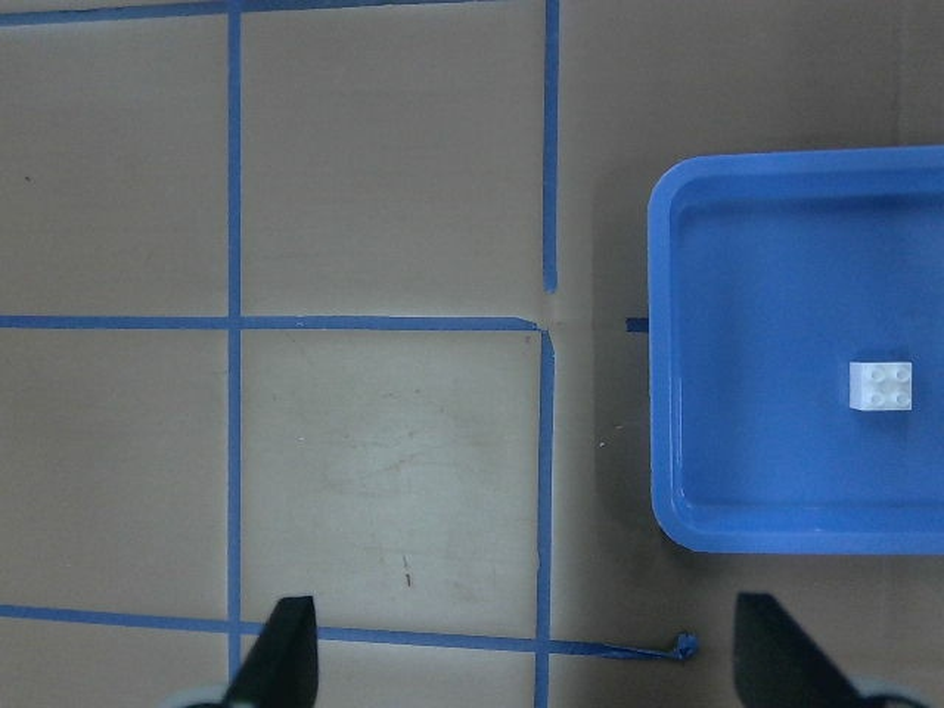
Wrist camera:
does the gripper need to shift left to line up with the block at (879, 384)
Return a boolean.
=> False
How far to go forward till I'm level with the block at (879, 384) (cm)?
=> Around 29.9 cm.
